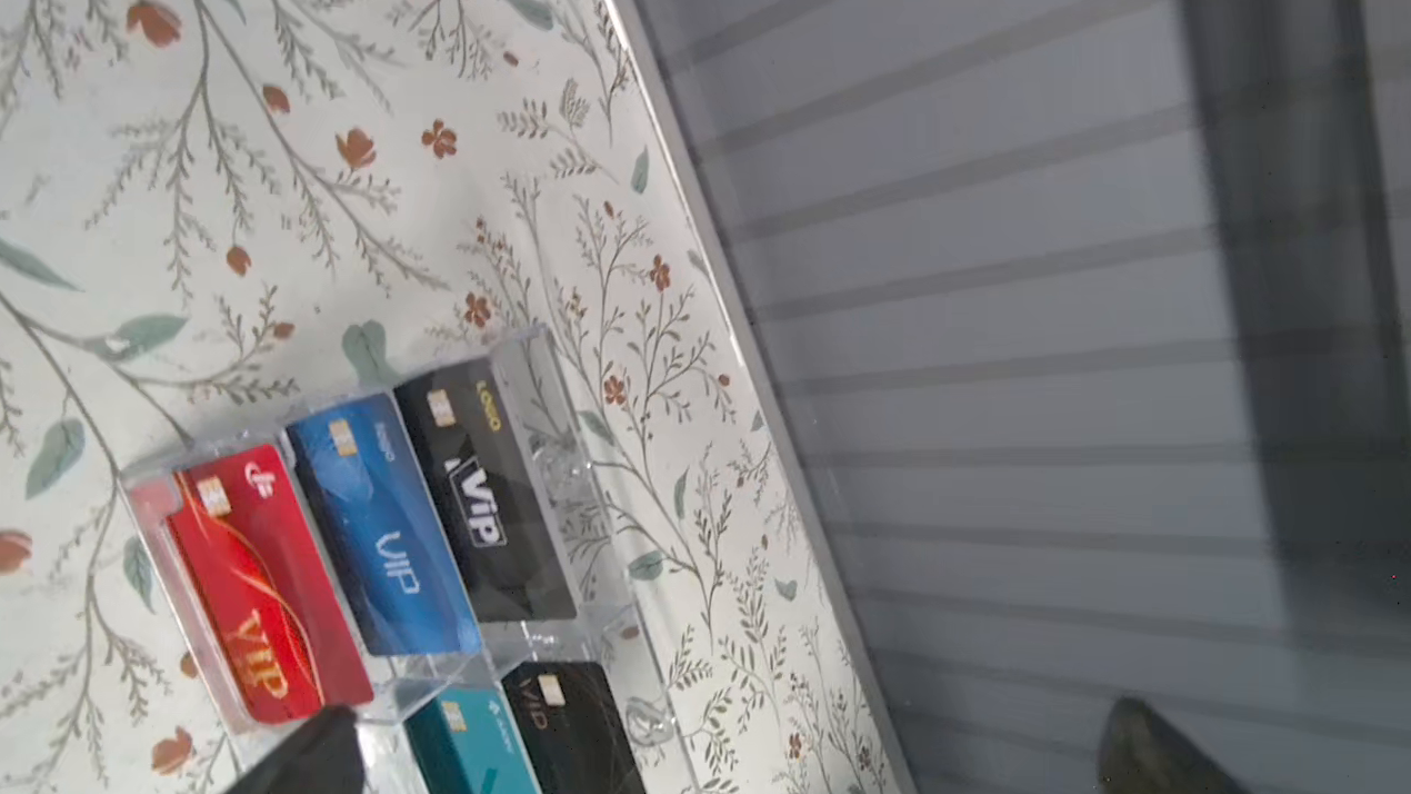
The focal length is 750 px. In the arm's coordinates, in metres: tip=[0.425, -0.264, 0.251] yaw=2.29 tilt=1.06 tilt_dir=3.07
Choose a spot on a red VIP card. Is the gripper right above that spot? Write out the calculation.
Red VIP card: at (248, 543)
Where the gripper would land: (123, 592)
Gap right in the picture ≈ 0.022 m
Gap up in the picture ≈ 0.014 m
Picture right, in the arm's axes = (cos(yaw), sin(yaw)) = (cos(2.29), sin(2.29)) = (-0.659, 0.752)
Picture up, in the arm's axes = (-sin(yaw), cos(yaw)) = (-0.752, -0.659)
Move = gap right × picture right + gap up × picture up = 0.022 × (-0.659, 0.752) + 0.014 × (-0.752, -0.659) = (-0.025, 0.007) m
Target = tip + move = (0.425, -0.264) + (-0.025, 0.007) = (0.400, -0.257) m
Length of the move = √((-0.025)² + 0.007²) = 0.026 m
Lined up (within 0.02 m)? 0.026 ≥ 0.02, so no
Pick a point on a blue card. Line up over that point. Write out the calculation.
Blue card: at (366, 492)
Where the gripper would land: (123, 592)
Gap right in the picture ≈ 0.048 m
Gap up in the picture ≈ 0.029 m
Picture right, in the arm's axes = (cos(yaw), sin(yaw)) = (cos(2.29), sin(2.29)) = (-0.659, 0.752)
Picture up, in the arm's axes = (-sin(yaw), cos(yaw)) = (-0.752, -0.659)
Move = gap right × picture right + gap up × picture up = 0.048 × (-0.659, 0.752) + 0.029 × (-0.752, -0.659) = (-0.053, 0.017) m
Target = tip + move = (0.425, -0.264) + (-0.053, 0.017) = (0.372, -0.247) m
Length of the move = √((-0.053)² + 0.017²) = 0.056 m
Lined up to begin with (within 0.02 m)? 0.056 ≥ 0.02, so no
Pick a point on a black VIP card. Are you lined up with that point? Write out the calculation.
Black VIP card: at (462, 432)
Where the gripper would land: (123, 592)
Gap right in the picture ≈ 0.064 m
Gap up in the picture ≈ 0.046 m
Picture right, in the arm's axes = (cos(yaw), sin(yaw)) = (cos(2.29), sin(2.29)) = (-0.659, 0.752)
Picture up, in the arm's axes = (-sin(yaw), cos(yaw)) = (-0.752, -0.659)
Move = gap right × picture right + gap up × picture up = 0.064 × (-0.659, 0.752) + 0.046 × (-0.752, -0.659) = (-0.077, 0.018) m
Target = tip + move = (0.425, -0.264) + (-0.077, 0.018) = (0.348, -0.246) m
Length of the move = √((-0.077)² + 0.018²) = 0.079 m
Lined up (within 0.02 m)? 0.079 ≥ 0.02, so no
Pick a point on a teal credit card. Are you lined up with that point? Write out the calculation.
Teal credit card: at (477, 774)
Where the gripper would land: (123, 592)
Gap right in the picture ≈ 0.095 m
Gap up in the picture ≈ -0.063 m
Picture right, in the arm's axes = (cos(yaw), sin(yaw)) = (cos(2.29), sin(2.29)) = (-0.659, 0.752)
Picture up, in the arm's axes = (-sin(yaw), cos(yaw)) = (-0.752, -0.659)
Move = gap right × picture right + gap up × picture up = 0.095 × (-0.659, 0.752) + (-0.063) × (-0.752, -0.659) = (-0.015, 0.113) m
Target = tip + move = (0.425, -0.264) + (-0.015, 0.113) = (0.410, -0.151) m
Length of the move = √((-0.015)² + 0.113²) = 0.114 m
Lined up (within 0.02 m)? 0.114 ≥ 0.02, so no
